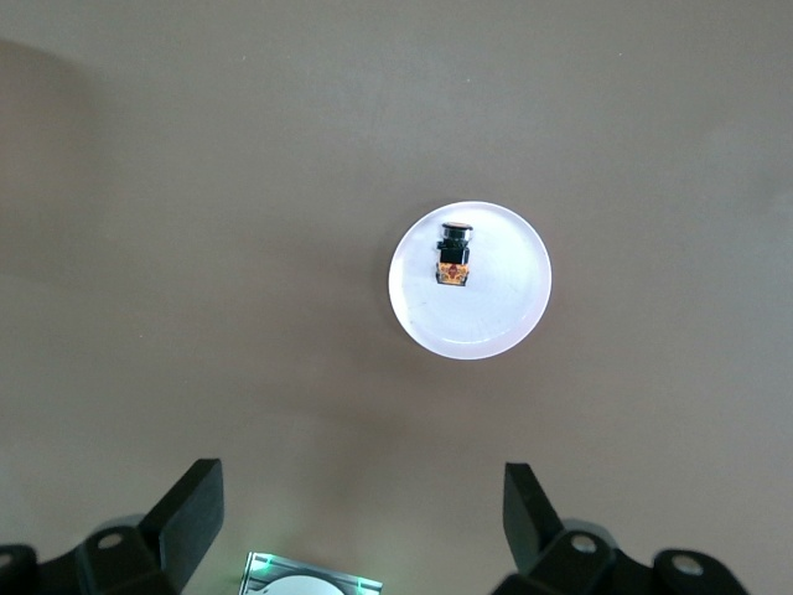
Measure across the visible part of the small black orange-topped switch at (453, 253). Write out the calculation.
Physical size ≈ 6.8 cm
Opposite edges: (451, 283), (456, 222)
Size in pixels = √((456 − 451)² + (283 − 222)²) = 61 px
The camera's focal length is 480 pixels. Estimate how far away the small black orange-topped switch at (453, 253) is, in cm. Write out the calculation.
Distance from the camera = focal length × physical size ÷ size in pixels = 480 × 6.8 ÷ 61 = 53.5 cm
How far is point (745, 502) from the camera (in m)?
0.636
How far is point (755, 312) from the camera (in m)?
0.566
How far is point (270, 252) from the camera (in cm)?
56.3
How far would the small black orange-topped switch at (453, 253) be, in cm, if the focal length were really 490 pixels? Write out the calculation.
Distance from the camera = focal length × physical size ÷ size in pixels = 490 × 6.8 ÷ 61 = 54.6 cm
